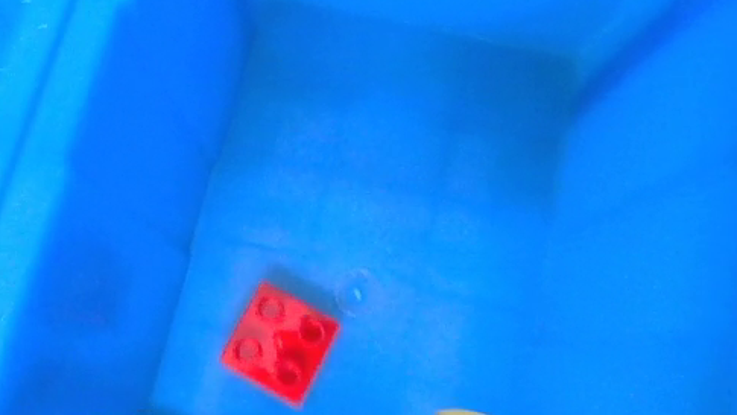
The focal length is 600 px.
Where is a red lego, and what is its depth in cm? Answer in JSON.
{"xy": [277, 347], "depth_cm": 20.2}
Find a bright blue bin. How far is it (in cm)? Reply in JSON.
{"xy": [442, 95], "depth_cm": 22.9}
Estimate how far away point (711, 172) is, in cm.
12.9
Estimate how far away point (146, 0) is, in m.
0.134
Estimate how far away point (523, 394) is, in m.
0.199
